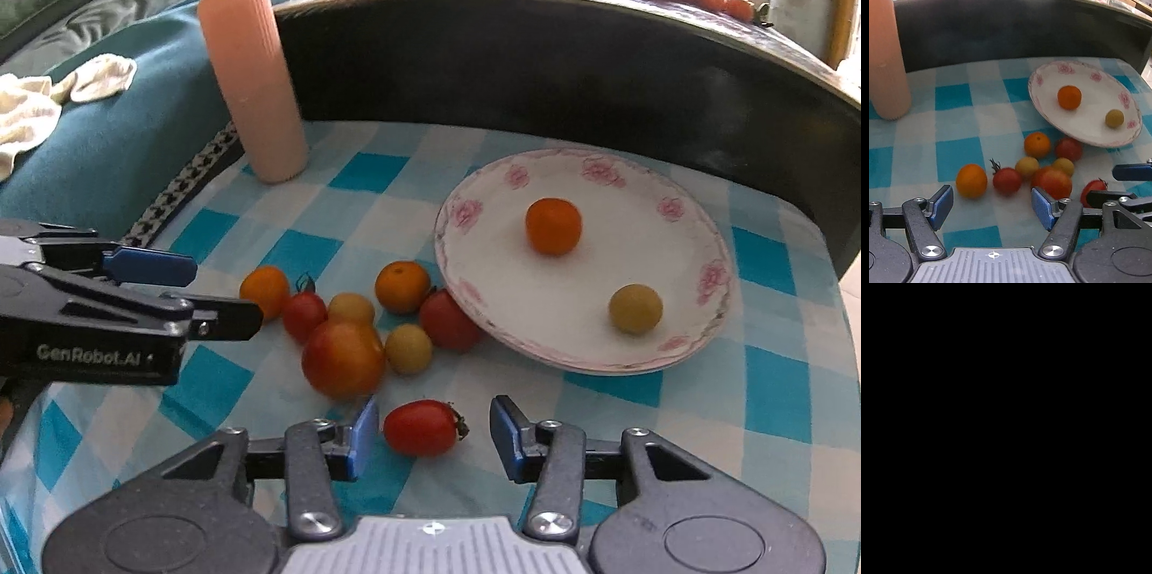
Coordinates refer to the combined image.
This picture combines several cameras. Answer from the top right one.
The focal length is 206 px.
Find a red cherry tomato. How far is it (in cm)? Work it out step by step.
Pixel: (1007, 180)
Endpoints: (993, 176), (1020, 186)
Apparent size = √((1020 − 993)² + (186 − 176)²) = 29 px
Actual size ≈ 3.0 cm
Distance = focal length × actual size / apparent size = 206 × 3.0 / 29 = 21.3 cm
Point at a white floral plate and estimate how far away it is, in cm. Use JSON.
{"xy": [1090, 127], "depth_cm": 26.6}
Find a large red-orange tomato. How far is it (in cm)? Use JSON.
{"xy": [1053, 181], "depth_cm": 18.6}
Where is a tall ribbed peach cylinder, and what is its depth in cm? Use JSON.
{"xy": [874, 48], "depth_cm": 17.7}
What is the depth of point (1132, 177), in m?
0.17
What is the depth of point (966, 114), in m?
0.28
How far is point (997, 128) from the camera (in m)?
0.27
